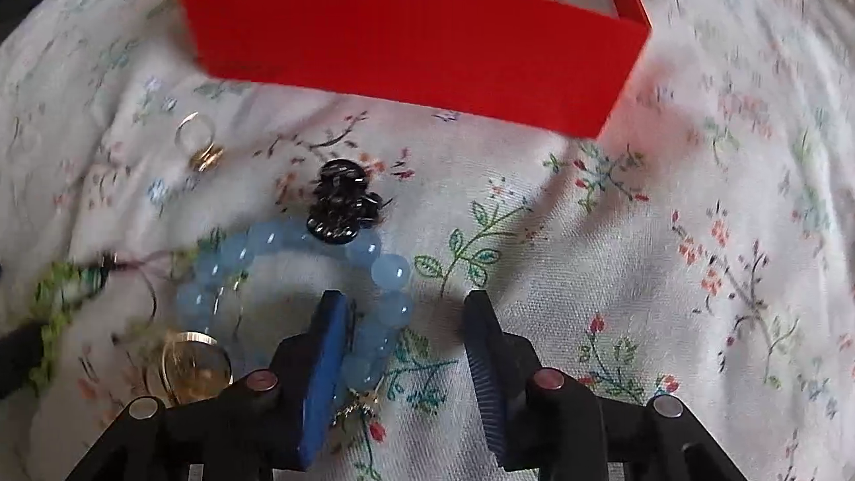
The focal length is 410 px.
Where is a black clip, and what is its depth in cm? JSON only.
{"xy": [340, 204], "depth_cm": 12.9}
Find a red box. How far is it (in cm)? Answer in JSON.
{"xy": [420, 38], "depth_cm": 13.3}
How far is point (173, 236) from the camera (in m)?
0.130
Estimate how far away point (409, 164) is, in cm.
14.2
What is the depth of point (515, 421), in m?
0.067
